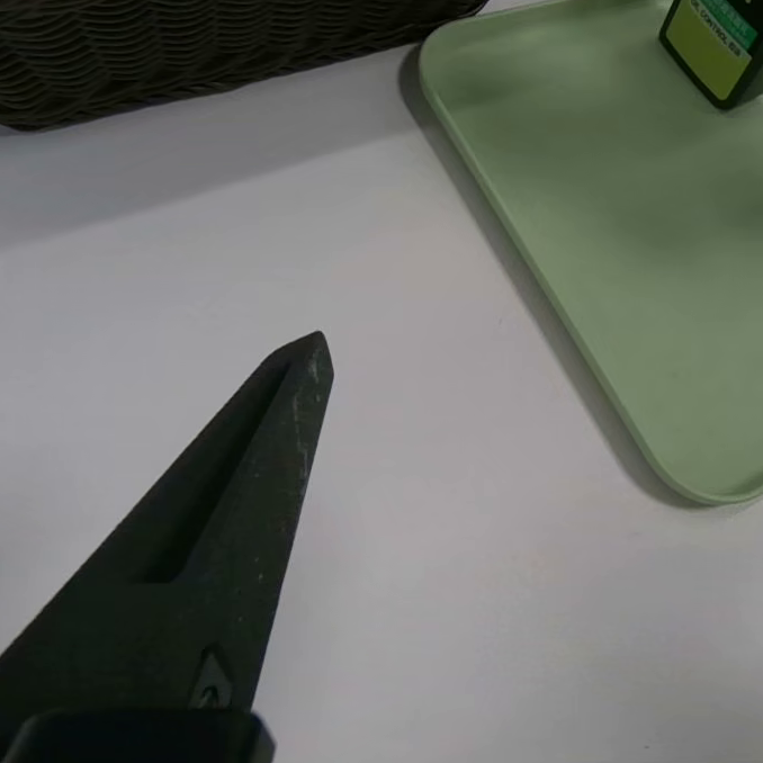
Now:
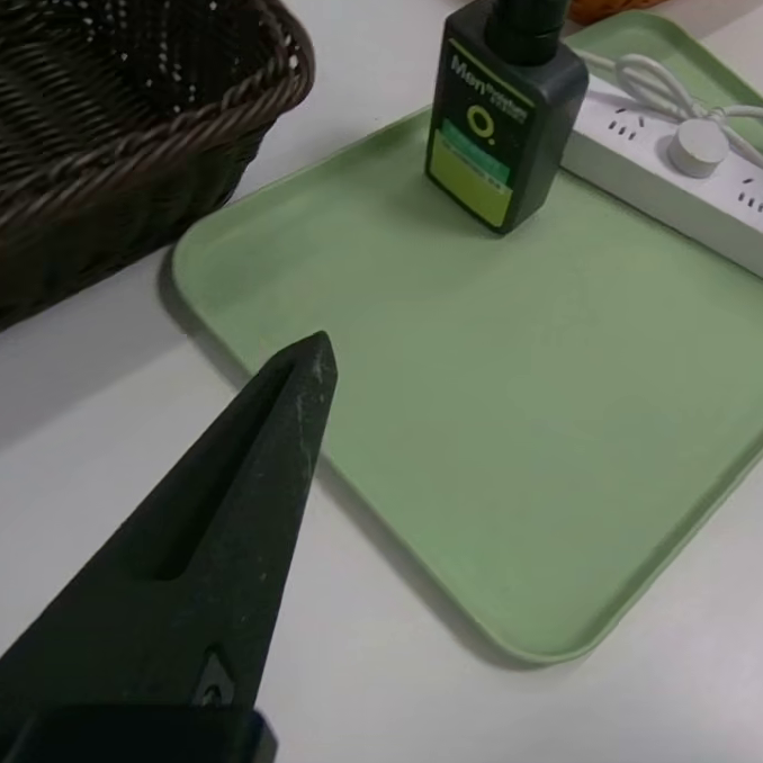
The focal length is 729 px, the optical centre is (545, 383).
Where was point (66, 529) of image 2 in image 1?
[286, 264]
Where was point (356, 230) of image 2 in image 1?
[586, 72]
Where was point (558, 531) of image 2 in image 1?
[734, 392]
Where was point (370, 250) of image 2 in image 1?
[597, 94]
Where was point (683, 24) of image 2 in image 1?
out of view
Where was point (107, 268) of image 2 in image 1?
[359, 47]
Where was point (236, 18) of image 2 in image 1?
out of view
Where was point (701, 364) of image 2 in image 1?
out of view
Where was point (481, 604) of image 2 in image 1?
[649, 435]
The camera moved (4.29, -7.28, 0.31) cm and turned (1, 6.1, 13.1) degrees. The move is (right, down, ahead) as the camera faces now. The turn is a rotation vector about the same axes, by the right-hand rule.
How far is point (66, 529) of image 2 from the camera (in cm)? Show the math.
Match in image 1: (286, 264)
Lens distortion: small
With the camera's turn undone = (286, 264) rotated by (-1, -6.1, -13.1) degrees = (176, 345)
Shift in y = 345 - 529 = -184 px
Pixels from centre = 345 - 383 = -38 px
Depth = (focal length * move down - pixels from centre * move ahead) / shift = (729 * (-7.28) - (-38) * 0.31) / (-184) = (-5307.12 - (-11.78)) / (-184) = -5295.34 / (-184) = 28.8 cm
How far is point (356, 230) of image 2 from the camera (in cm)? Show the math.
Match in image 1: (586, 72)
Lens distortion: small
With the camera's turn undone = (586, 72) rotated by (-1, -6.1, -13.1) degrees = (439, 93)
Shift in y = 93 - 230 = -137 px
Pixels from centre = 93 - 383 = -290 px
Depth = (focal length * move down - pixels from centre * move ahead) / shift = (729 * (-7.28) - (-290) * 0.31) / (-137) = (-5307.12 - (-89.9)) / (-137) = -5217.22 / (-137) = 38.1 cm
